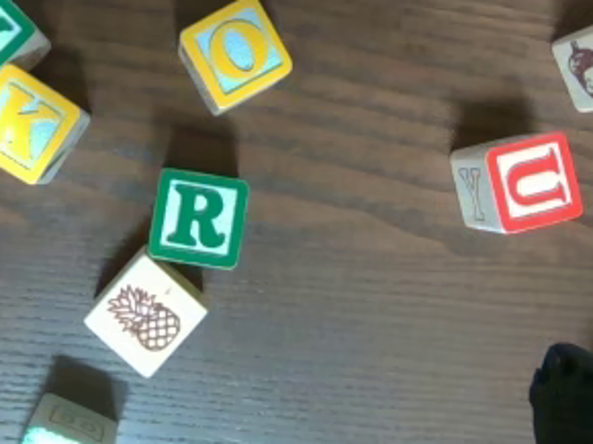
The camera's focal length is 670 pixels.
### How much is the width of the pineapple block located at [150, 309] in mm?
30 mm

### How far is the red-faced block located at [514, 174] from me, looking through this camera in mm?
228 mm

